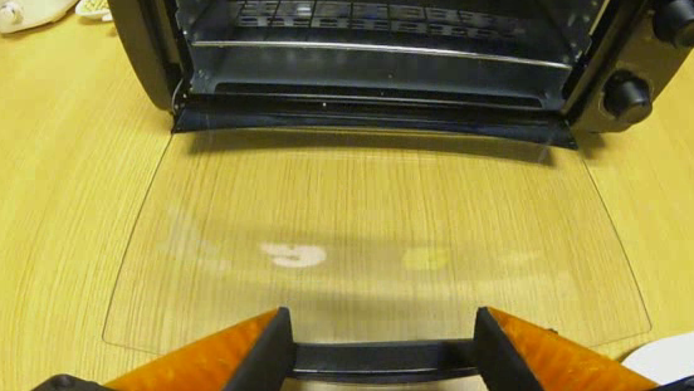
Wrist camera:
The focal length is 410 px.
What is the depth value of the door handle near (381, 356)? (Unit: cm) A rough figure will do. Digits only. 15
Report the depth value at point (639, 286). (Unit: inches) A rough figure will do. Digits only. 8
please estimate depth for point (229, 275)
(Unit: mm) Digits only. 201
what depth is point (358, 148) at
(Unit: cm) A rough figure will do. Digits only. 25
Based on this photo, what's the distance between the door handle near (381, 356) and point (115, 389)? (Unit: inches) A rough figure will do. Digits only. 4
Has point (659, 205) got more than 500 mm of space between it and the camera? No
